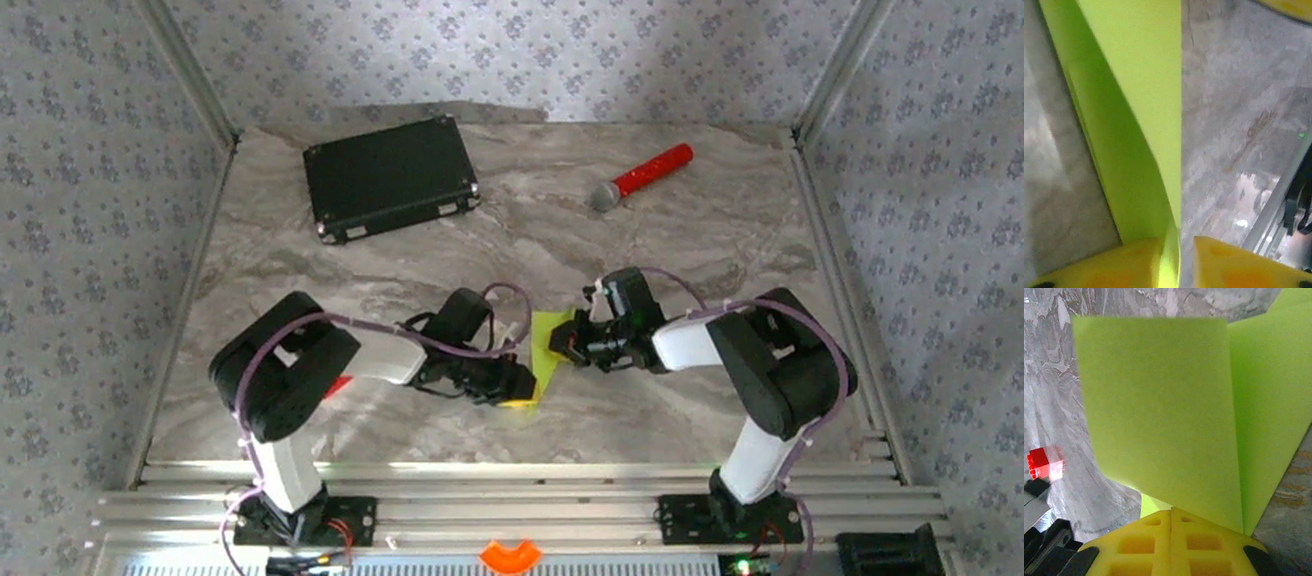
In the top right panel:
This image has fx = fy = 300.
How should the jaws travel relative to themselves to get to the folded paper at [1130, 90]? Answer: 0.4 inches left, then 2.1 inches up, then 0.1 inches back
